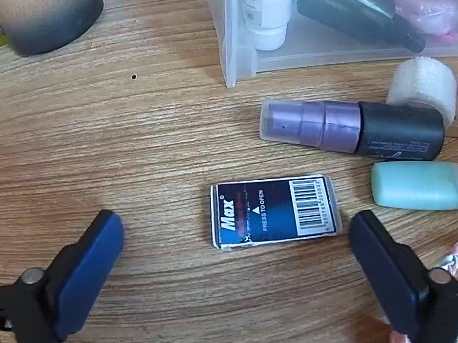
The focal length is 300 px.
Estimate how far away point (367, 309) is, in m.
0.10
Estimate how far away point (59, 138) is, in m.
0.14
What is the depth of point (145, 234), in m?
0.12
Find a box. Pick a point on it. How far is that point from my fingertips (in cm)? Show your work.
Where the fingertips would meet: pixel (236, 210), depth ≈ 13.1 cm
Box: pixel (275, 218), depth ≈ 11.3 cm
Ahead = object depth − fingertip depth = 11.3 − 13.1 = -1.8 cm
Right of the fingertips ≈ 1.5 cm
Down from the fingertips ≈ -0.1 cm
Straight-line distance = √(ahead² + right² + down²) = √((-1.8)² + 1.5² + (-0.1)²) = 2.3 cm
